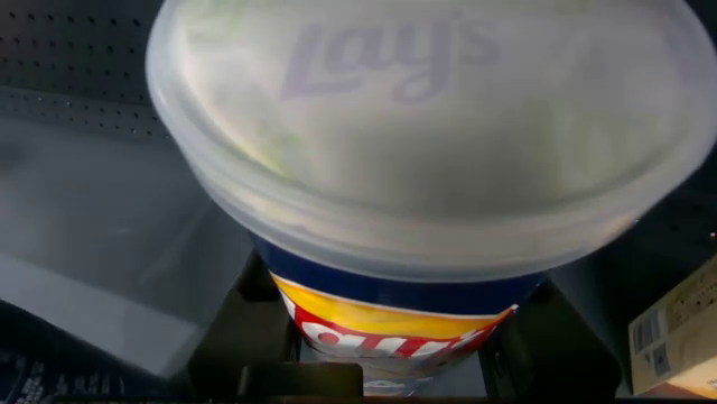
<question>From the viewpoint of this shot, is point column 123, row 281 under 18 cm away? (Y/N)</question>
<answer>N</answer>
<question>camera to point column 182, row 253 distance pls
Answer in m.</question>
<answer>0.35 m</answer>
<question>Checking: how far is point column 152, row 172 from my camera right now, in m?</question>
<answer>0.44 m</answer>
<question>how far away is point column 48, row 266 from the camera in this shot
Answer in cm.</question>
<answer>37 cm</answer>
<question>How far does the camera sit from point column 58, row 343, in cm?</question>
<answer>13 cm</answer>
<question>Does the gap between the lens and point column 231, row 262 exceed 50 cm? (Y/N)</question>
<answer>N</answer>
